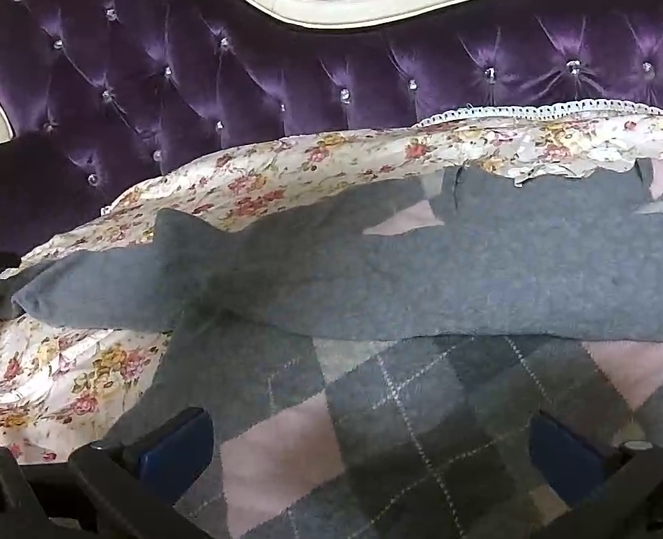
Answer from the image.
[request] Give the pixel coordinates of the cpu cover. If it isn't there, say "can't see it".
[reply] can't see it
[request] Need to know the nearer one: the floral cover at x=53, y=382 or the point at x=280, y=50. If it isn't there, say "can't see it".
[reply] the floral cover at x=53, y=382
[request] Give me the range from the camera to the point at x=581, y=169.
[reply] 37.7 centimeters
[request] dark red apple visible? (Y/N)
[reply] N
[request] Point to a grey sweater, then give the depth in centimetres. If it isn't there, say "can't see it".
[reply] x=506, y=270, 27.8 centimeters
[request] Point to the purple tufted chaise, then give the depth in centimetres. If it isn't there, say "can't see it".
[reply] x=296, y=68, 63.7 centimeters
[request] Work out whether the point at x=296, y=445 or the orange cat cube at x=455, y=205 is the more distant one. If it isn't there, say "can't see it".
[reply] can't see it
